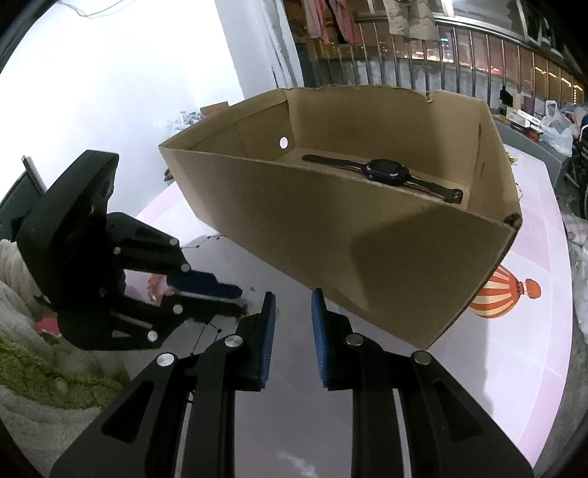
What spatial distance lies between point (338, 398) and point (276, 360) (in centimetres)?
5.0

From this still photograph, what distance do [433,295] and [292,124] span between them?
0.322 m

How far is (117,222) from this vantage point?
0.159m

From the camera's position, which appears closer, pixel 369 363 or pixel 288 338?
pixel 369 363

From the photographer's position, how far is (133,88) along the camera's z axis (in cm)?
95.1

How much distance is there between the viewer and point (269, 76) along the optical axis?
1.130 meters

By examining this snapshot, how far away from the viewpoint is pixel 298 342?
0.147 m

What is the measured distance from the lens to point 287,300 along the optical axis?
17.4 centimetres

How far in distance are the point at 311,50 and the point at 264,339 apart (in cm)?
258.1

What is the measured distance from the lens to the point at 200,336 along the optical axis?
16.6 cm

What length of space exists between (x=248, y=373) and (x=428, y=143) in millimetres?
269

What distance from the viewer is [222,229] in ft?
0.764

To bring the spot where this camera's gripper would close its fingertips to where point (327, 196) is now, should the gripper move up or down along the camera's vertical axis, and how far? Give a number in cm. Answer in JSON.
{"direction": "up", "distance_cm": 5.5}

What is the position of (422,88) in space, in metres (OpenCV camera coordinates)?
(1.215, -1.429, 1.449)

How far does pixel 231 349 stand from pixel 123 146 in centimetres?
164.9

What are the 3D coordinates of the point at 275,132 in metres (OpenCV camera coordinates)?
(-0.025, -0.174, 0.322)

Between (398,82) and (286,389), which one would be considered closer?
(286,389)

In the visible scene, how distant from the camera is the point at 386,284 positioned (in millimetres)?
101

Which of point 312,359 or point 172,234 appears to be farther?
point 172,234

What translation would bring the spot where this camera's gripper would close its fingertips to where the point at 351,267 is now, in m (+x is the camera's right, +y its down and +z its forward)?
(0.030, -0.025, -0.018)

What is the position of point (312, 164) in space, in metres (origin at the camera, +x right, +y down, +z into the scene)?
(0.031, -0.113, 0.306)

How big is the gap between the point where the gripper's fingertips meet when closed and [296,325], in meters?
0.036

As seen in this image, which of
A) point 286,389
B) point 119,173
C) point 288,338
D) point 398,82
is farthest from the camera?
point 398,82

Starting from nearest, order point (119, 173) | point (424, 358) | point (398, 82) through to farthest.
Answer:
point (424, 358), point (119, 173), point (398, 82)

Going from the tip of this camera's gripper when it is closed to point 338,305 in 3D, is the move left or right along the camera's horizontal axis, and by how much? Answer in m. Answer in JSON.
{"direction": "right", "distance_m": 0.034}

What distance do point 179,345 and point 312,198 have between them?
6.52 inches

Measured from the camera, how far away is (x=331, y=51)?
1.669 metres
